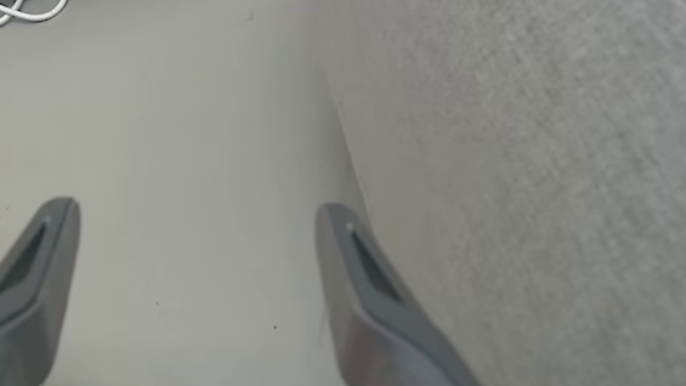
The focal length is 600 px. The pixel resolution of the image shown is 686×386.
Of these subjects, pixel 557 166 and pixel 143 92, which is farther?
pixel 143 92

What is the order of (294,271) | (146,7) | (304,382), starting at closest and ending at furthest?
(304,382), (294,271), (146,7)

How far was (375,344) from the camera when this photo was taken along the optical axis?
0.261 feet

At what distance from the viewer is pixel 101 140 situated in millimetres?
539

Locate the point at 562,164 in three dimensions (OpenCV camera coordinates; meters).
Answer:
(0.047, -0.006, 0.144)

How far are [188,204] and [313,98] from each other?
156 mm

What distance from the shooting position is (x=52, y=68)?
1.958 feet

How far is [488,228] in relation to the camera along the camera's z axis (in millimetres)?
172

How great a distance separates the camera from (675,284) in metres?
0.119

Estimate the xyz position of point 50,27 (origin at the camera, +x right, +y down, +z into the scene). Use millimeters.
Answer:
(-338, -195, 633)

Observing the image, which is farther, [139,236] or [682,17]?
[139,236]

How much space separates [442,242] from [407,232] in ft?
0.134

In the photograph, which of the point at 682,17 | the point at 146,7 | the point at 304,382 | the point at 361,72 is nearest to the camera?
the point at 682,17

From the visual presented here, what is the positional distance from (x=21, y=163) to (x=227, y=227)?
8.93 inches

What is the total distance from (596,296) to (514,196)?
3.4cm

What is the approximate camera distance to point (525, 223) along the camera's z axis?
0.510 ft

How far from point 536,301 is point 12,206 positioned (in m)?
0.490

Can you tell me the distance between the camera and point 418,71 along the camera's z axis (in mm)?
207

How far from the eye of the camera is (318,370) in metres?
0.421

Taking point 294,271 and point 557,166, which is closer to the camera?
point 557,166

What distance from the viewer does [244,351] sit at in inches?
16.83

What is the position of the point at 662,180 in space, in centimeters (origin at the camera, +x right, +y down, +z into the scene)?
(5.7, -0.2, 12.4)

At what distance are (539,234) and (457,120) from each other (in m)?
0.048
